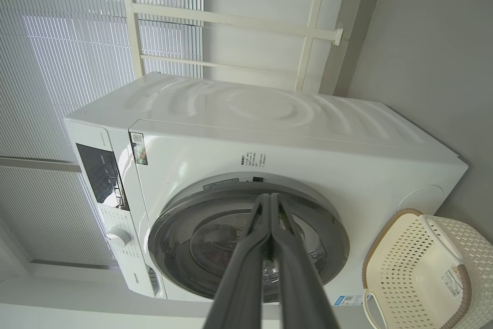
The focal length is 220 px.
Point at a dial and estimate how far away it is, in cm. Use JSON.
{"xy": [118, 237], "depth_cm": 52.8}
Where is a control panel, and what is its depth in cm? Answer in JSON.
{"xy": [99, 173], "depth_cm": 45.0}
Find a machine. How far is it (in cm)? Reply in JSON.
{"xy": [291, 146], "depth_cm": 41.1}
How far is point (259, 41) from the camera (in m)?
1.051
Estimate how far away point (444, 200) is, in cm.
49.8
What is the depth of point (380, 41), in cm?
77.8
